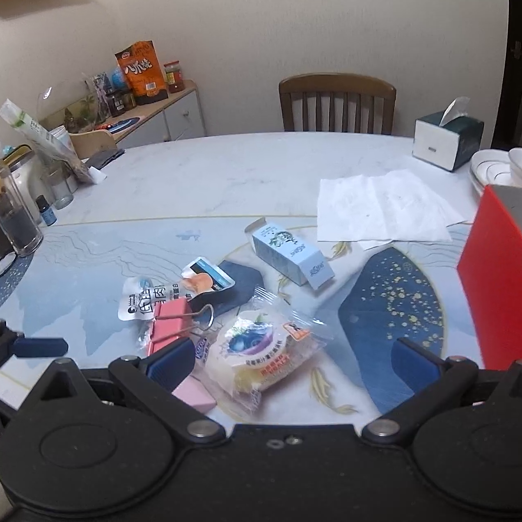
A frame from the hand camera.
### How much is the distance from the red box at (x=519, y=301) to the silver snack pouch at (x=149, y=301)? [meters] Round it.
0.31 m

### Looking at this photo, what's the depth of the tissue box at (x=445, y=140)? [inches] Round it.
Around 17 in.

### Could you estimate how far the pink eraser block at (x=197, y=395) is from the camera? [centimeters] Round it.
I'd say 21 cm.

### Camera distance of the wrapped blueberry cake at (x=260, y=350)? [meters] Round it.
I'd estimate 0.21 m.

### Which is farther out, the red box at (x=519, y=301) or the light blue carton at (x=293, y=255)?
The light blue carton, it's more distant.

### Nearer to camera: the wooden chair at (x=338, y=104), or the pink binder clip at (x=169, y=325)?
The pink binder clip sits closer.

